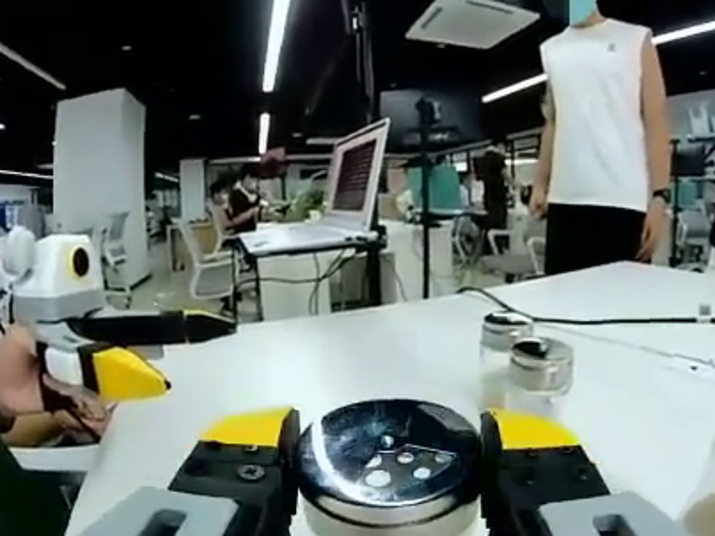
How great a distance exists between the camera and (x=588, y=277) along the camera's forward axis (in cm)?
77.8

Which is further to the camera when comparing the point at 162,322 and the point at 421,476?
the point at 162,322

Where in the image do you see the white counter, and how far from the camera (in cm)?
[359,352], 48.2 cm

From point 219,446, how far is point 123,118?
470.9 cm

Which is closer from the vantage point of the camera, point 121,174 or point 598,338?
point 598,338

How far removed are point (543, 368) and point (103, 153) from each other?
14.719ft

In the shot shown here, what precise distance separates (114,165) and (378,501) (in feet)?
14.70

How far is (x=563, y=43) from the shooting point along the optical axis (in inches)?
38.62

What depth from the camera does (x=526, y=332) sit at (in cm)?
27.8

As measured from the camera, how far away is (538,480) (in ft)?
0.21

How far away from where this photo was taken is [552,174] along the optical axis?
1149 mm

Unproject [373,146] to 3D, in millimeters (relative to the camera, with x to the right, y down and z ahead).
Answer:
(33, -265, 790)

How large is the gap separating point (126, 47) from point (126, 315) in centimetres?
405.4

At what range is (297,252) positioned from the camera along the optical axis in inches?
28.99

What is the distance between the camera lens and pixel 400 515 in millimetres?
76

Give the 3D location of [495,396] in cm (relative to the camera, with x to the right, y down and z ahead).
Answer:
(11.5, 11.1, 29.0)

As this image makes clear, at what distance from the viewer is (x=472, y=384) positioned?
37.0 cm

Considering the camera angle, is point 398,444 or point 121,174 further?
point 121,174
